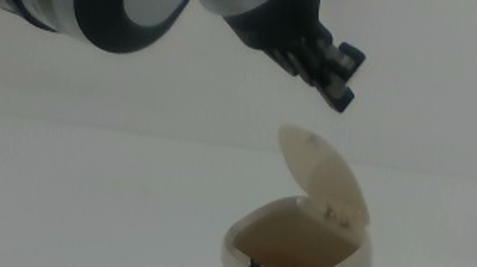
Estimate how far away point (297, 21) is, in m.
0.796
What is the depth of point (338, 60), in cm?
81.8
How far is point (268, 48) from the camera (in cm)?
81.2
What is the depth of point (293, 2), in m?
0.785
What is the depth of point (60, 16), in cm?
68.6
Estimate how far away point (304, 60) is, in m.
0.845
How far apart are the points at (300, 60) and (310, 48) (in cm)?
2.7
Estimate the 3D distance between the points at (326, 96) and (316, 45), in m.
0.089
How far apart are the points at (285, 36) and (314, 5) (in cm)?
3.3
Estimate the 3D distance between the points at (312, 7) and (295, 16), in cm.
1.9
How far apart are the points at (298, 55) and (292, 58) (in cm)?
0.6
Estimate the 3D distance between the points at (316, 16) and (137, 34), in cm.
18.3
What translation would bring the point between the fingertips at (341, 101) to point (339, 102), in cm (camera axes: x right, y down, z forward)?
-0.4, 0.3, -1.7
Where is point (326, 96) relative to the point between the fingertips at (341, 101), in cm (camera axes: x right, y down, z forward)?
-1.7, -0.2, -2.3
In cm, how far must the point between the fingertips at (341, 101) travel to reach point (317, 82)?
5.5
